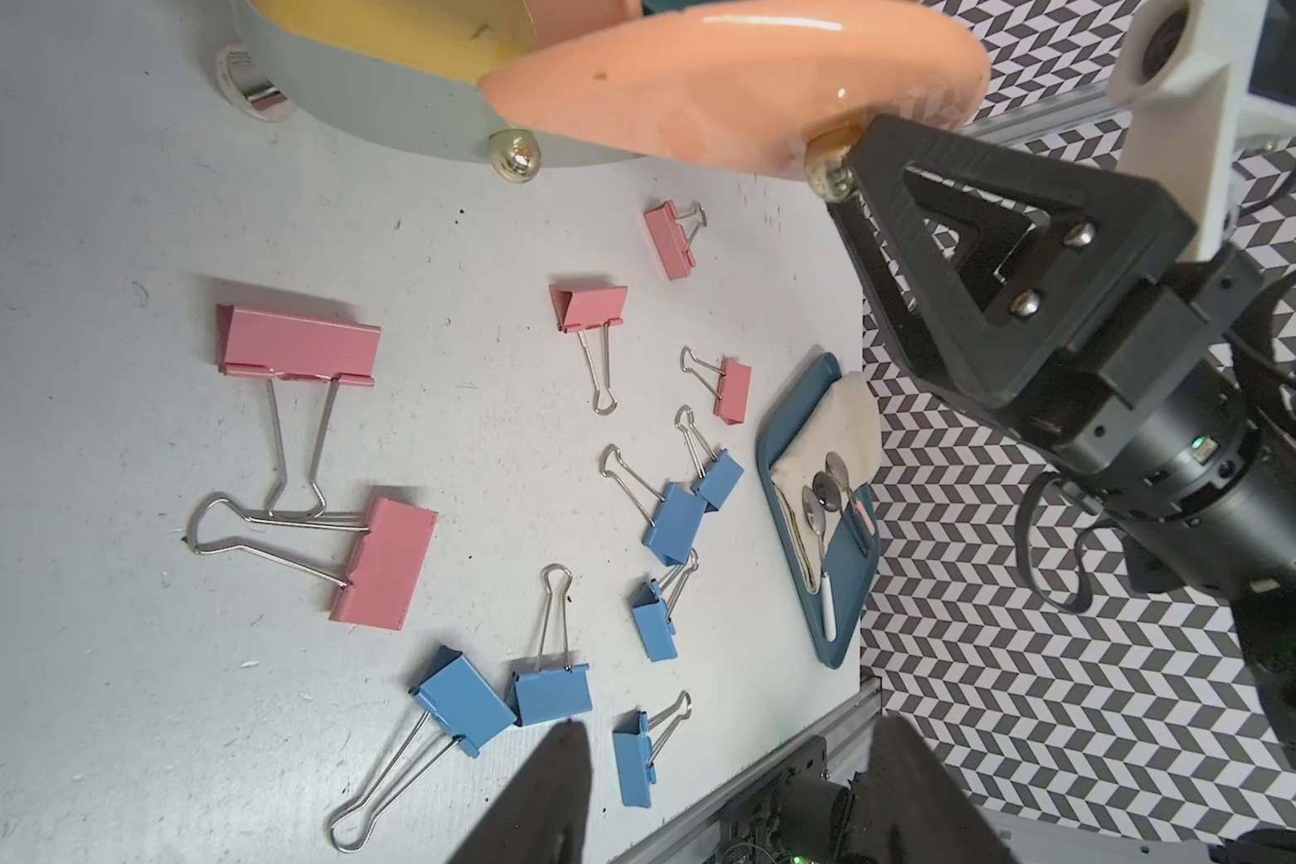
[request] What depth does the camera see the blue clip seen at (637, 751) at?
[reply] about 38.5cm
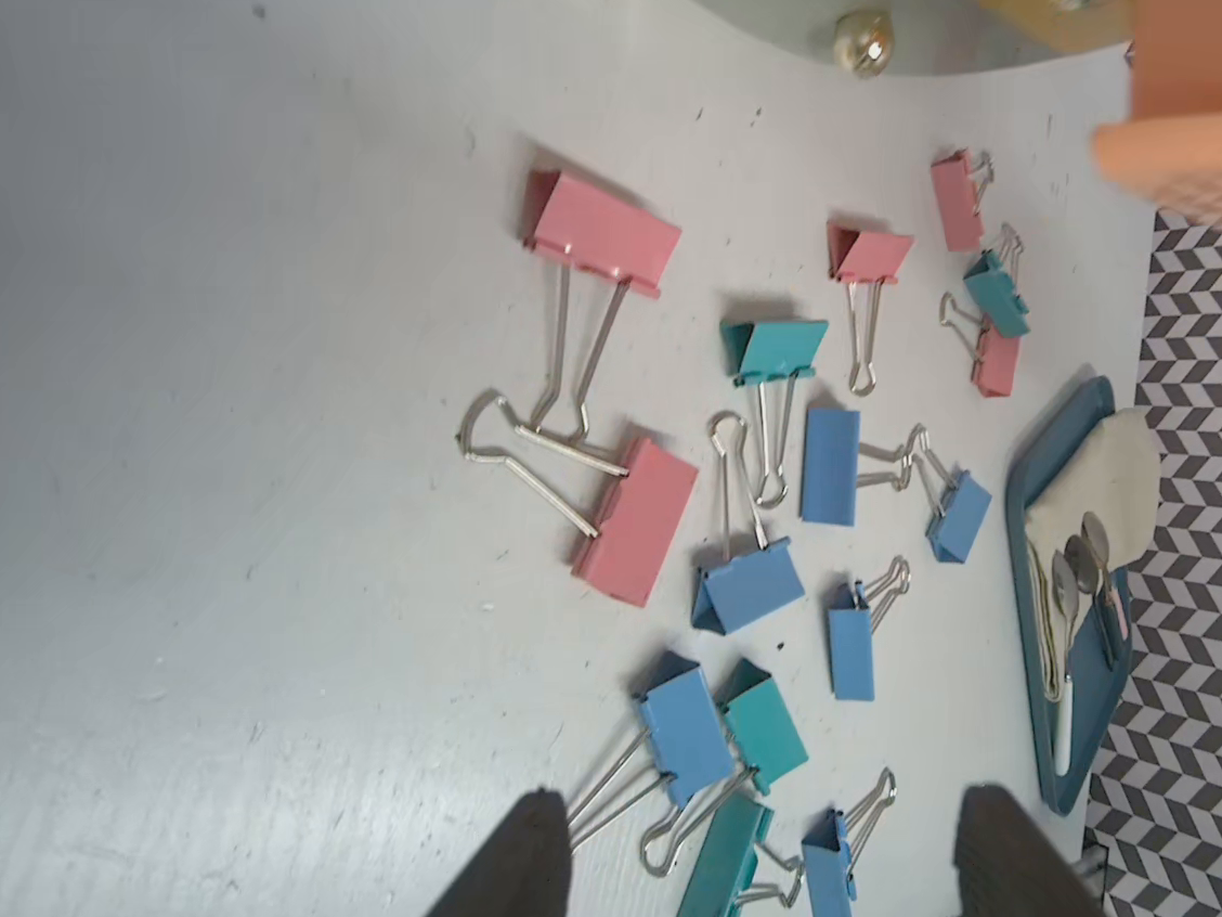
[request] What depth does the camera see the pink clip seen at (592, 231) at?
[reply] about 24.2cm
